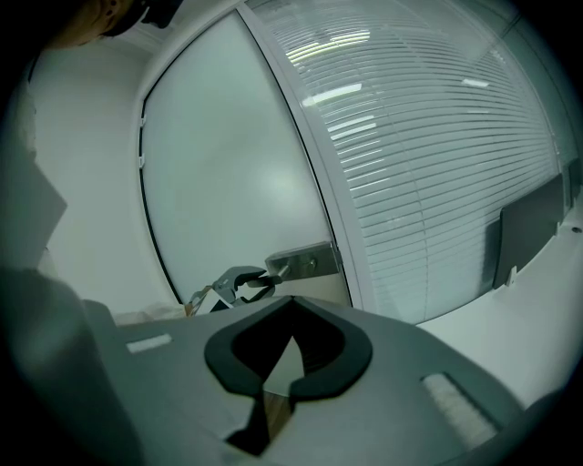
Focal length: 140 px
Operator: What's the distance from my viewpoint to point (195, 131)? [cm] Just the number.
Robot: 34.1
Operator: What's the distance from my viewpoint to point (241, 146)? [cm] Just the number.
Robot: 31.1
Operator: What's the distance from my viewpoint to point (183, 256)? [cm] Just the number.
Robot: 45.6
